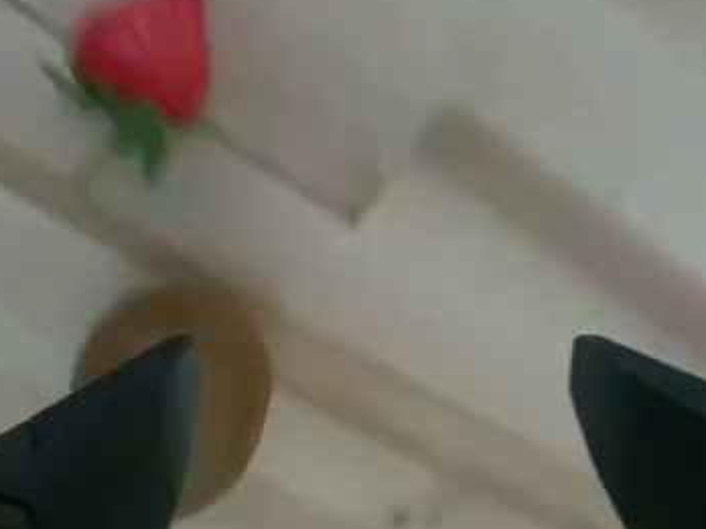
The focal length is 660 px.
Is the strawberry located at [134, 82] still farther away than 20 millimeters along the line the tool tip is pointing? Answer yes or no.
yes
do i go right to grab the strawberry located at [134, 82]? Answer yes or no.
no
